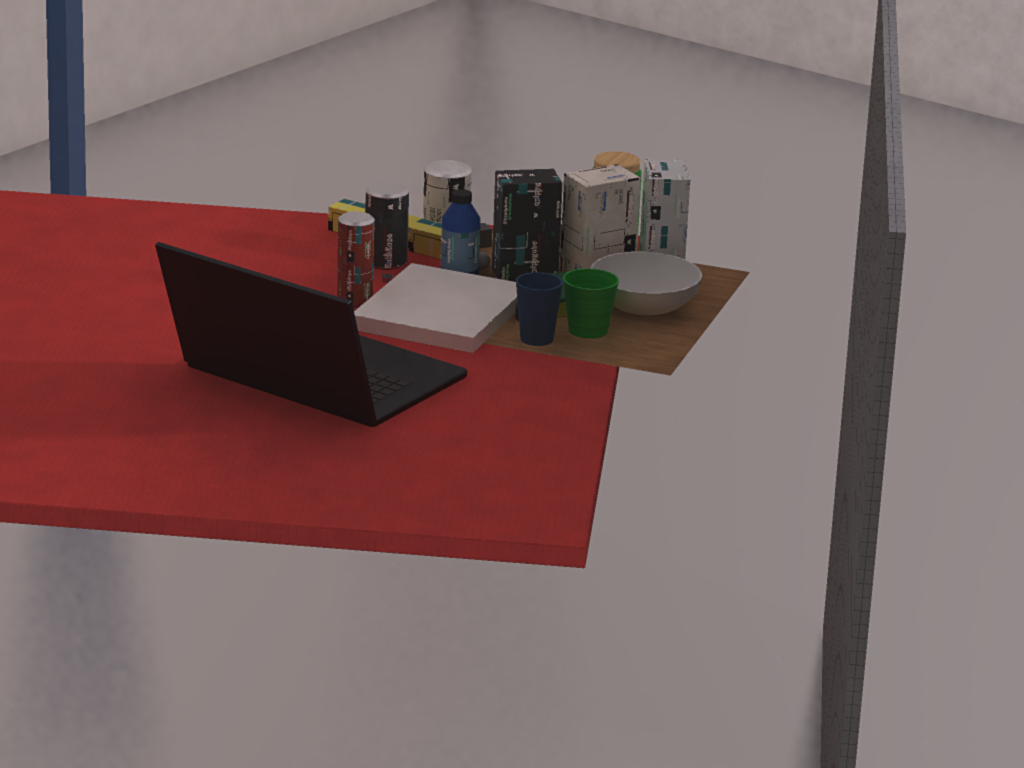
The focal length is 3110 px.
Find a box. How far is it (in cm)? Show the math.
Location: (526, 222)
Opposite edges: (525, 272), (529, 169)
Apparent size = √((529 − 525)² + (272 − 169)²) = 103 px
Physical size ≈ 15.7 cm
Depth = focal length × physical size / apparent size = 3110 × 15.7 / 103 = 474.0 cm
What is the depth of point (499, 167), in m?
7.133
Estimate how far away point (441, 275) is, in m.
4.647
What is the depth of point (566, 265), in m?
4.723
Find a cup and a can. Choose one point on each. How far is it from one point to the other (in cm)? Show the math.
Cup: at (589, 301), depth ≈ 447.8 cm
Can: at (355, 257), depth ≈ 455.1 cm
Gap in the image plane ≈ 34.7 cm
Depth gap = 455.1 − 447.8 = 7.3 cm
Distance = √(gap in the image plane² + depth gap²) = √(34.7² + 7.3²) = 35.5 cm
